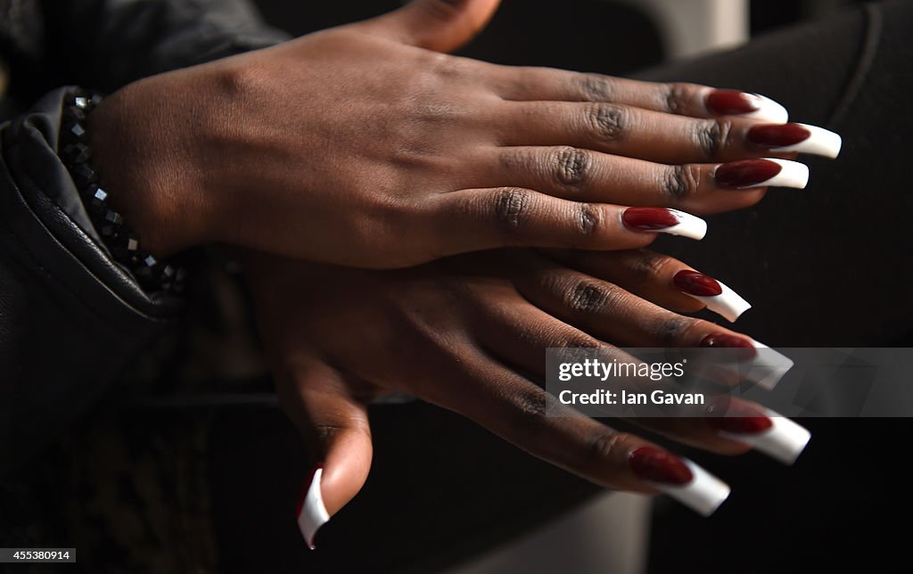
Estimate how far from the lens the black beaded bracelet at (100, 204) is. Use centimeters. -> About 32.6 cm
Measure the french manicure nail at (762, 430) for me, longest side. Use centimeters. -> About 2.8 cm
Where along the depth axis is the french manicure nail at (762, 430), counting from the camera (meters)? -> About 0.278 m
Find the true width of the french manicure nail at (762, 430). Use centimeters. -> About 1.2 cm
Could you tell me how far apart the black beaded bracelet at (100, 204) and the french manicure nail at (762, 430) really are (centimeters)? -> About 21.5 cm
